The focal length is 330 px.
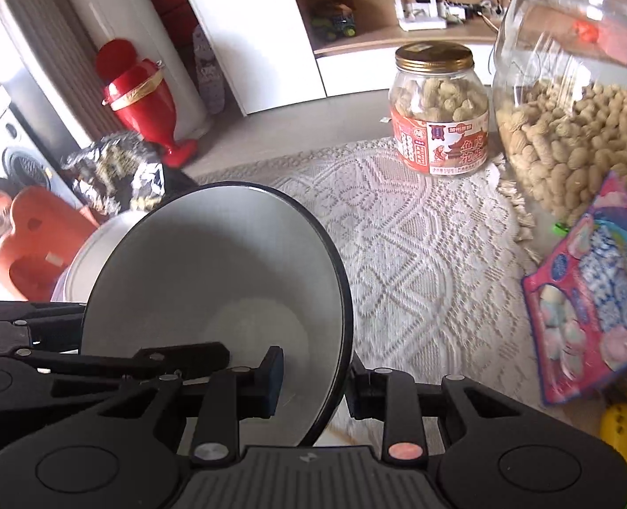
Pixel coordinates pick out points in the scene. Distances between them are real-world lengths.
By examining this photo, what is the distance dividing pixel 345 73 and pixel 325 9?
0.36m

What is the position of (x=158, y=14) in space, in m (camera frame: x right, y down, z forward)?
(-0.777, -1.252, 1.211)

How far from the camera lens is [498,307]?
249 millimetres

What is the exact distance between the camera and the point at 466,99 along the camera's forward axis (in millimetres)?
298

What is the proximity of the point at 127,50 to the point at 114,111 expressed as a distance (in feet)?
0.99

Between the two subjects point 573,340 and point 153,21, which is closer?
point 573,340

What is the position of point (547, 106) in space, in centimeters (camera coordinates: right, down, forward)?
(22.1, -14.5, 23.1)

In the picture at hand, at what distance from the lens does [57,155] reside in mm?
1329

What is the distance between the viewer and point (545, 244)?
0.27 meters

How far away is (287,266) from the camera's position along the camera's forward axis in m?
0.14

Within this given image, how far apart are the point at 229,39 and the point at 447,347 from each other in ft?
5.14

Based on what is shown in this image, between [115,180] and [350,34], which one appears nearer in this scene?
[115,180]

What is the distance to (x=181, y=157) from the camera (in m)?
1.43

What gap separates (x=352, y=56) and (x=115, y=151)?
1276 mm

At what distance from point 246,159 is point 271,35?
60.3cm

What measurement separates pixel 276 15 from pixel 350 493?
1567 millimetres

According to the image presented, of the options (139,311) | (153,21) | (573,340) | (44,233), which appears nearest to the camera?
(139,311)

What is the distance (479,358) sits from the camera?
0.753 ft

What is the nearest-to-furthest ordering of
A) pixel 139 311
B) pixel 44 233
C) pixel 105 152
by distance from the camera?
pixel 139 311
pixel 105 152
pixel 44 233

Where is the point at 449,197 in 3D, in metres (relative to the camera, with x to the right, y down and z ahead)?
(0.152, -0.066, 0.344)

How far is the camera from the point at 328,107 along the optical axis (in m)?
1.42

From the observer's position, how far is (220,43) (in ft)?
4.20
